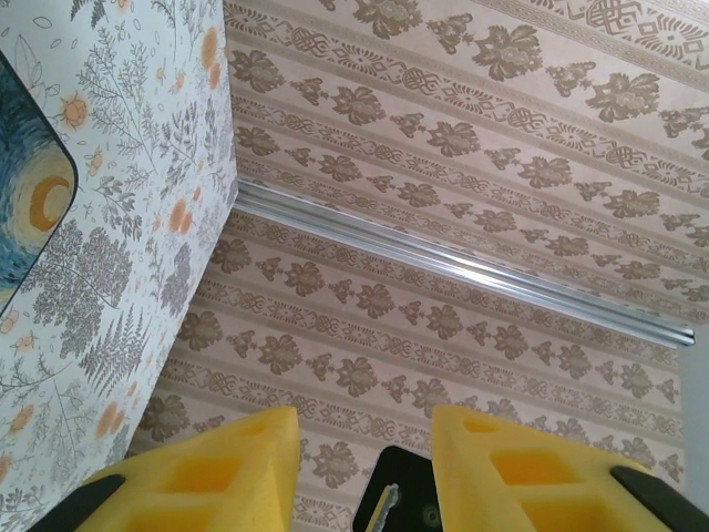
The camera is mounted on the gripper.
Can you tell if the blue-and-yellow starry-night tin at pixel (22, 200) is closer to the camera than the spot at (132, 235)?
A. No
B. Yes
B.
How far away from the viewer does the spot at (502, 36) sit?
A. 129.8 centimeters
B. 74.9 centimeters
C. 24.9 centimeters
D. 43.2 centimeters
D.
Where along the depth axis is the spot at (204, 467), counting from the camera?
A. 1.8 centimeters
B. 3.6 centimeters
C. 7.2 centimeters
C.
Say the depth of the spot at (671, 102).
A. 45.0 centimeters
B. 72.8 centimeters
A.
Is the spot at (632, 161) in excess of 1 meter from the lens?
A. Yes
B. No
B.
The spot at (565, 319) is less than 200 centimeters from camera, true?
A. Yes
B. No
A.
